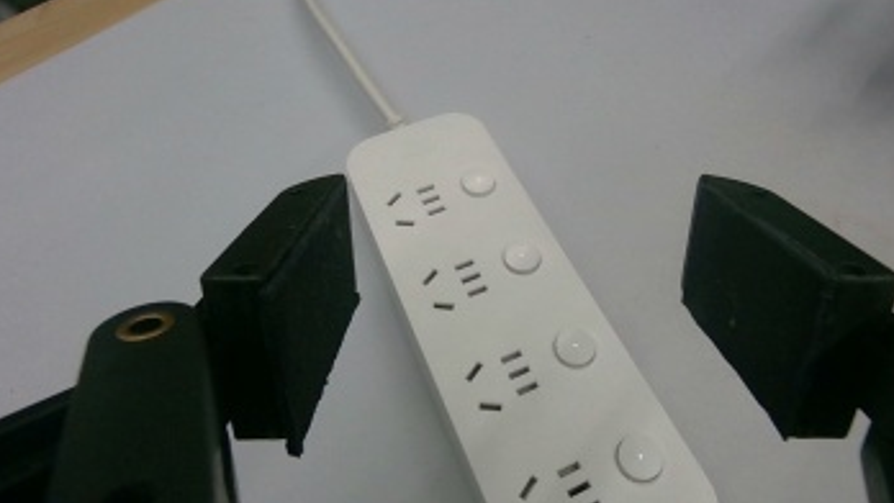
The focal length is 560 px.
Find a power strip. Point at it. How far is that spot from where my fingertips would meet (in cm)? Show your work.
Where the fingertips would meet: pixel (505, 214), depth ~ 10.8 cm
Power strip: pixel (587, 476), depth ~ 17.7 cm
Forward = object depth - fingertip depth = 17.7 - 10.8 = 6.9 cm
Right of the fingertips ~ 2.9 cm
Down from the fingertips ~ 8.0 cm
Straight-line distance = sqrt(forward**2 + right**2 + down**2) = sqrt(6.9**2 + 2.9**2 + 8.0**2) = 11.0 cm
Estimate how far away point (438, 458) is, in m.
0.210
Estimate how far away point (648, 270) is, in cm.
25.5
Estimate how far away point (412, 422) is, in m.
0.218
